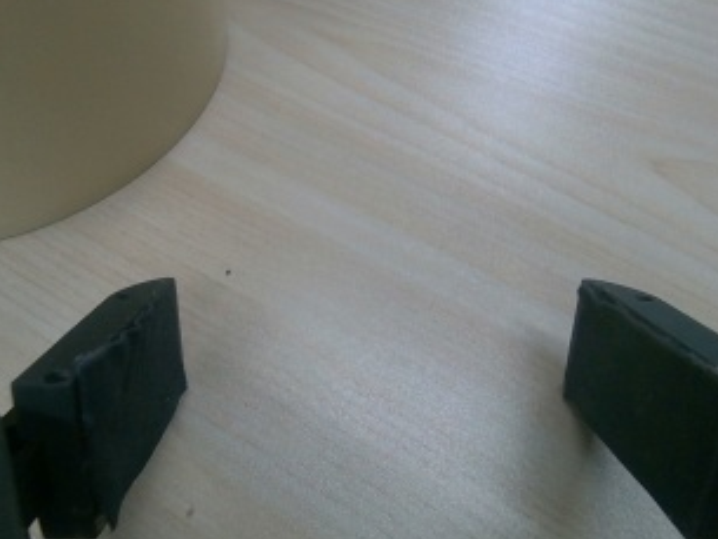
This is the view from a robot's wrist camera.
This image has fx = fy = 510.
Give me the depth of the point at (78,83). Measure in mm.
approx. 101 millimeters
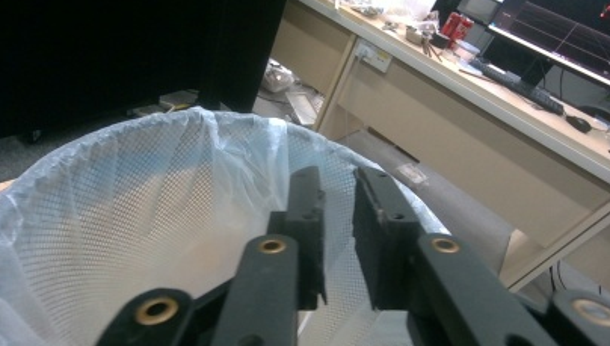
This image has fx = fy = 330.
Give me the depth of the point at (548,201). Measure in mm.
approx. 1256 millimeters
